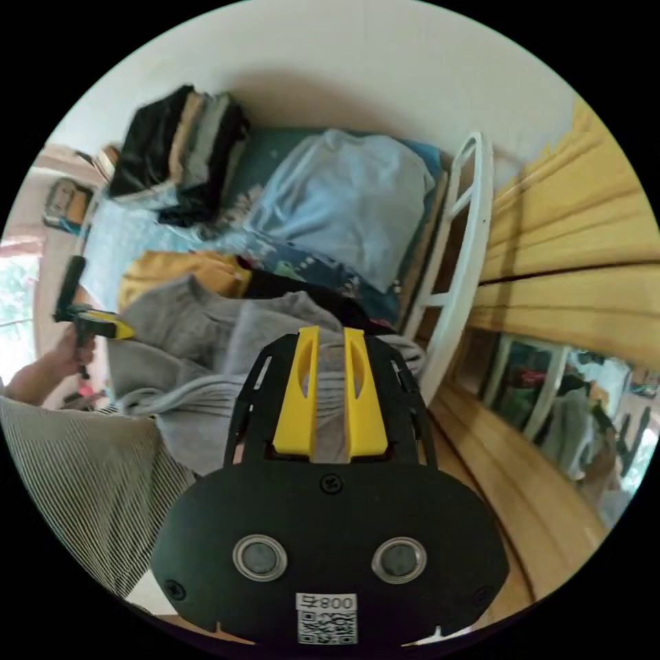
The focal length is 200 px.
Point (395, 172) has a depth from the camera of 40 centimeters.
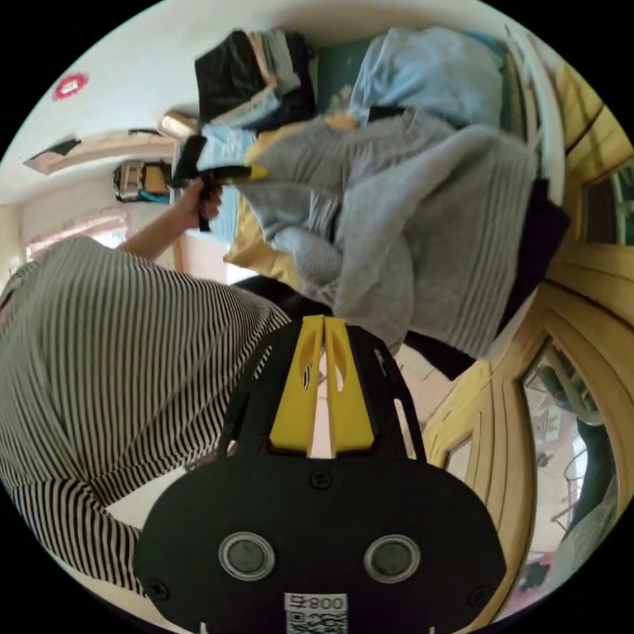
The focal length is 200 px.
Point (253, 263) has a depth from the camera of 64 centimeters.
